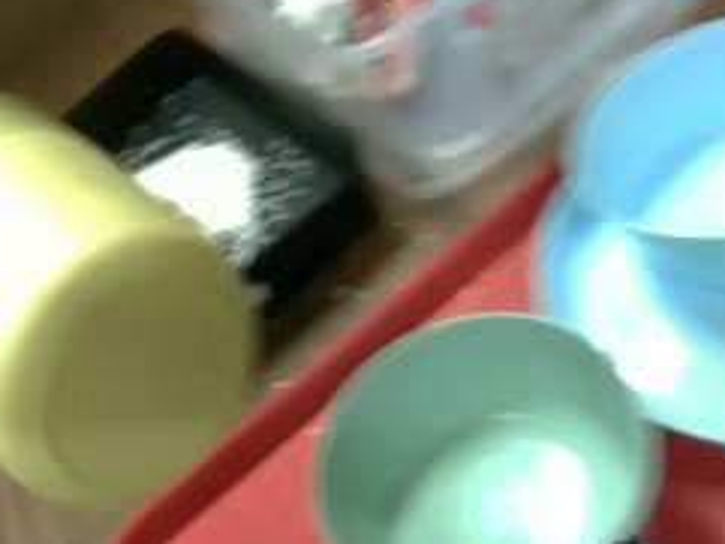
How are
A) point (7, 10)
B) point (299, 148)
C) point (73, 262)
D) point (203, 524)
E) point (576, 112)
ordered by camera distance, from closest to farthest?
point (73, 262), point (203, 524), point (576, 112), point (299, 148), point (7, 10)

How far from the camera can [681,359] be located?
403 millimetres

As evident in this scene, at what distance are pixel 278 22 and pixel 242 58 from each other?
197mm

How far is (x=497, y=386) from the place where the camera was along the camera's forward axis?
16.14 inches

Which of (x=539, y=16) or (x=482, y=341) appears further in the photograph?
(x=539, y=16)

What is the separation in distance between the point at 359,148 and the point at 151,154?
200 millimetres

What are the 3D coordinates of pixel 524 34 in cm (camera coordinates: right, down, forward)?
(7.3, -11.2, 48.2)

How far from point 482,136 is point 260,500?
0.685ft

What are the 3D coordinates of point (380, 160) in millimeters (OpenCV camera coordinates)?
(7, -60, 538)

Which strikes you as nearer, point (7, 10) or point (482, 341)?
point (482, 341)

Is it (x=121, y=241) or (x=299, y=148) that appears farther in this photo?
(x=299, y=148)

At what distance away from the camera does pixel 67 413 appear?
0.562ft

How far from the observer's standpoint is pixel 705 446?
0.384m

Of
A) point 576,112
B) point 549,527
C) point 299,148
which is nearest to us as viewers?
point 549,527

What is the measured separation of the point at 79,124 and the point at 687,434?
45.2 cm

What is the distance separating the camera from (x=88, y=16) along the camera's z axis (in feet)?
2.784

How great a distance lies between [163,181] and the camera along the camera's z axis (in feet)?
2.060

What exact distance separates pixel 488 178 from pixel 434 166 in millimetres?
27

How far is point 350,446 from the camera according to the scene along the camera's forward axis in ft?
1.314

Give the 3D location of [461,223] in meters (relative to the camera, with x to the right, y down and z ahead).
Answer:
(0.045, -0.024, 0.502)

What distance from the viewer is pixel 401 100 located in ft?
1.565

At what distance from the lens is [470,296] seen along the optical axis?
0.468 metres

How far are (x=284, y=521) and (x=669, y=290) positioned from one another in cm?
18.3
